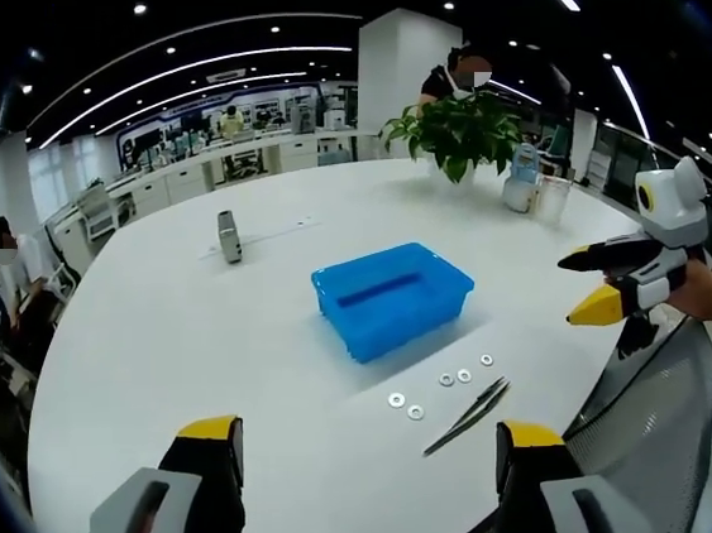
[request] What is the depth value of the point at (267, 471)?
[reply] The point at (267, 471) lies at roughly 17.7 centimetres from the camera.
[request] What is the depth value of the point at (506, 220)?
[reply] The point at (506, 220) lies at roughly 60.2 centimetres from the camera.
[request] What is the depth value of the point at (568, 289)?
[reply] The point at (568, 289) lies at roughly 36.8 centimetres from the camera.
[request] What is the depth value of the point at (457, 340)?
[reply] The point at (457, 340) lies at roughly 30.0 centimetres from the camera.
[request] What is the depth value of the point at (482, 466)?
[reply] The point at (482, 466) lies at roughly 16.9 centimetres from the camera.
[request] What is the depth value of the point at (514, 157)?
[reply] The point at (514, 157) lies at roughly 61.3 centimetres from the camera.
